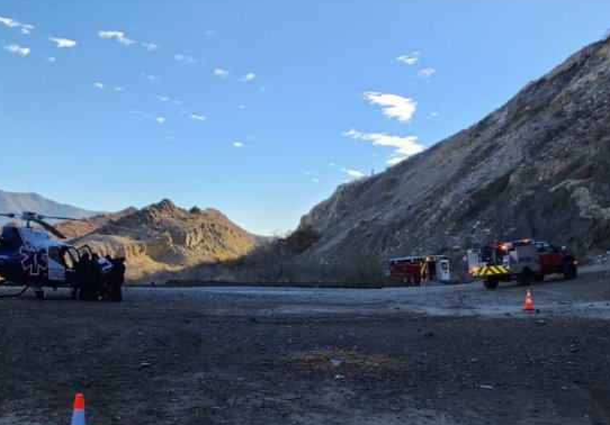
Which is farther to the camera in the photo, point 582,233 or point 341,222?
point 341,222

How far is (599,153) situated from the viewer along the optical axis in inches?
1380

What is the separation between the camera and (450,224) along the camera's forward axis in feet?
146

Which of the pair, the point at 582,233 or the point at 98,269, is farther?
the point at 582,233

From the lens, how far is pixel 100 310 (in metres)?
19.6

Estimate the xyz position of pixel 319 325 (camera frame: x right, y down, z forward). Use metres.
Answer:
(0.36, 2.75, 16.05)

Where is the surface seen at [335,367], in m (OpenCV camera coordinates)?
(0.50, 2.42, 10.33)

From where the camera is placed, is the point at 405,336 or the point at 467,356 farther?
the point at 405,336

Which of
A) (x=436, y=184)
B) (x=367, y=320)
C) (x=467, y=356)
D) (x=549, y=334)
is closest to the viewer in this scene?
(x=467, y=356)

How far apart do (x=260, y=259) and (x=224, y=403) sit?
201 ft

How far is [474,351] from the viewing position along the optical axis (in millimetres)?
11573

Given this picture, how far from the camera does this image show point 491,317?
17443 mm

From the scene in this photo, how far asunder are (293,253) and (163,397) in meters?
66.0

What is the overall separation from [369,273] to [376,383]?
1436 inches

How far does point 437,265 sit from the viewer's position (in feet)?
121

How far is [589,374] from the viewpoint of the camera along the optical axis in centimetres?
945

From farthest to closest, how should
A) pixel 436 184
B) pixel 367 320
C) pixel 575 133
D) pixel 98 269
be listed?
pixel 436 184 > pixel 575 133 > pixel 98 269 > pixel 367 320

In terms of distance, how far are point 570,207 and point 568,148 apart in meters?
5.86

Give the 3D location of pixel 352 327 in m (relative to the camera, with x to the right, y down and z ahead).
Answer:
(1.15, 2.73, 15.60)

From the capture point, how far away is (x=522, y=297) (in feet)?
77.2

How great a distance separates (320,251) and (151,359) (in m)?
53.2

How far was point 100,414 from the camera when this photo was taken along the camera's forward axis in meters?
7.38

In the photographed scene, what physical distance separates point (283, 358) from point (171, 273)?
53784 millimetres
